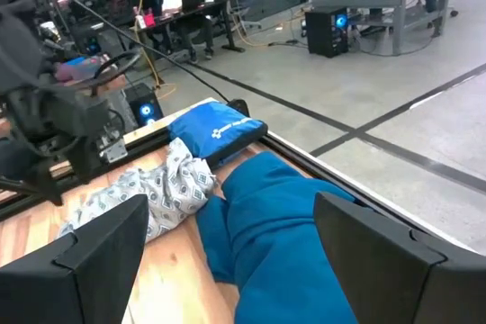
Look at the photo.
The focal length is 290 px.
To reach the cloth at (258, 230), the hand has to go right.
Along the gripper's pointing direction, the cloth at (258, 230) lies ahead of the fingertips by 8.3 inches.
